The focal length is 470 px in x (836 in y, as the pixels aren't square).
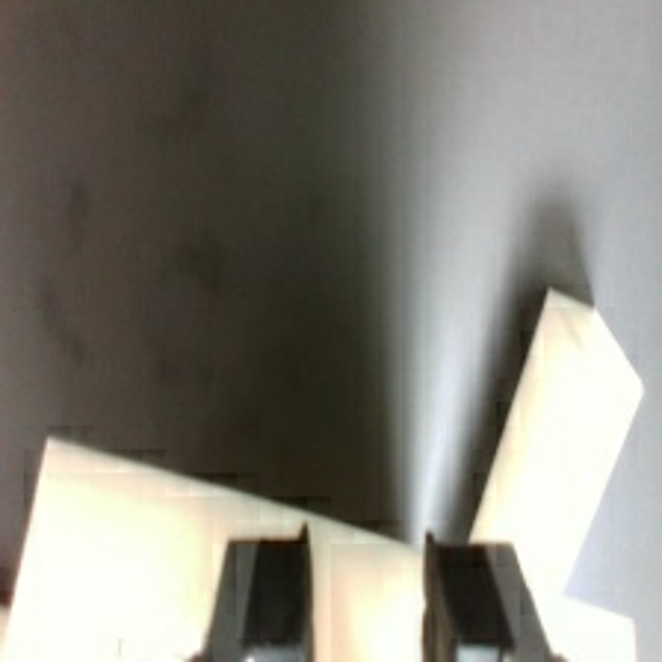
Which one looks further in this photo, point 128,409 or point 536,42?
point 128,409

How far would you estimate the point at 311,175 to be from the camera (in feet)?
0.526

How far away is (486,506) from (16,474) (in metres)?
0.197

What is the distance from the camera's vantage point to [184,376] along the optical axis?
0.182m

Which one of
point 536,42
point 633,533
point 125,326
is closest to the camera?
point 536,42

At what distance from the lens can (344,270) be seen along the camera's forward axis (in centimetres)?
17.1

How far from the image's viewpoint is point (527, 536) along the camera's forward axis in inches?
6.71

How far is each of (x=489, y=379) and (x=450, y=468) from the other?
0.092 ft

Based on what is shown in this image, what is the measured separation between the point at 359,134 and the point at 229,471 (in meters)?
0.096

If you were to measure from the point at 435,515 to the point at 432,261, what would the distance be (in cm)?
7.0

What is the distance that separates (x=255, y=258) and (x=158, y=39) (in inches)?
1.98

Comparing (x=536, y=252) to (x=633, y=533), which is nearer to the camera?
(x=536, y=252)

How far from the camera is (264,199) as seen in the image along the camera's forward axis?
162mm

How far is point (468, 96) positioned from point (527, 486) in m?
0.083

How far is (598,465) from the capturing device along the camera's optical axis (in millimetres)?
160

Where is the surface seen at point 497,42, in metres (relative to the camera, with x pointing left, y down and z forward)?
(-0.052, -0.051, 0.150)

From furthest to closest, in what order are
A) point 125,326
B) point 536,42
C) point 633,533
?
point 633,533, point 125,326, point 536,42

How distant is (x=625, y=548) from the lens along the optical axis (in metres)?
0.216

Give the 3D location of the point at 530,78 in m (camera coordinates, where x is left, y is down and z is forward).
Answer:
(-0.064, -0.046, 0.153)

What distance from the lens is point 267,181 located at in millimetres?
160

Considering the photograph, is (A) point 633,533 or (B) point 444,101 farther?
(A) point 633,533

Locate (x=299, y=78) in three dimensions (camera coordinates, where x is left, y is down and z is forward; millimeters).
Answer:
(12, -45, 151)

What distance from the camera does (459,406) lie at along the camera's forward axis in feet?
0.624
